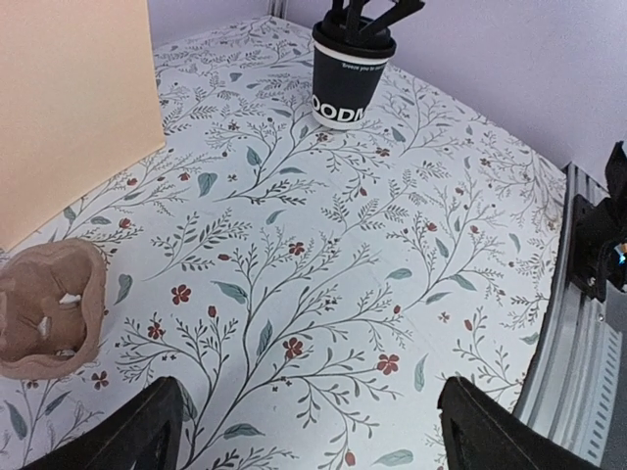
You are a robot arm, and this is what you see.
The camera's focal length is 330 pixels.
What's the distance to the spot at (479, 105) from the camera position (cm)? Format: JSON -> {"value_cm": 54.6}
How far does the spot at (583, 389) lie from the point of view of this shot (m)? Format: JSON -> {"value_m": 0.232}
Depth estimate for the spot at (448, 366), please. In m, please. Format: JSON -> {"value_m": 0.240}
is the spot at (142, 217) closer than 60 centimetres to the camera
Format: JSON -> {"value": true}
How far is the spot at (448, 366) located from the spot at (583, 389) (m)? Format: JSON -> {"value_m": 0.171}
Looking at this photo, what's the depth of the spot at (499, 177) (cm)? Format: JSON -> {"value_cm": 40.6}
